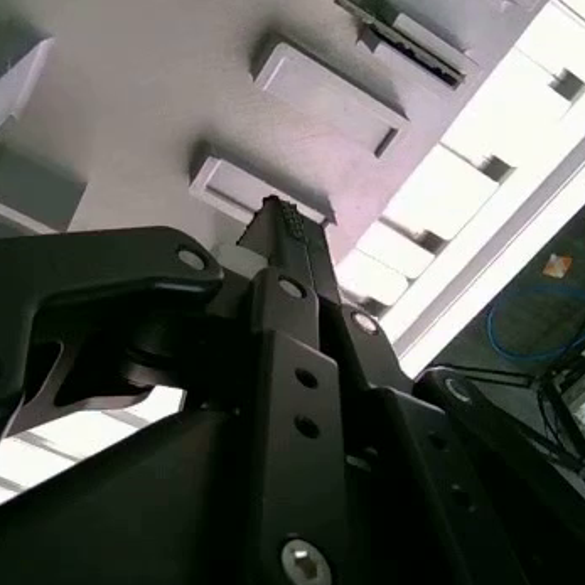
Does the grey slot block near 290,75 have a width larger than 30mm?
No
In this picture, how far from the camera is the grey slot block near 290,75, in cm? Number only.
23.0
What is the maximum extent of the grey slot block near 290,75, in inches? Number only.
2.2
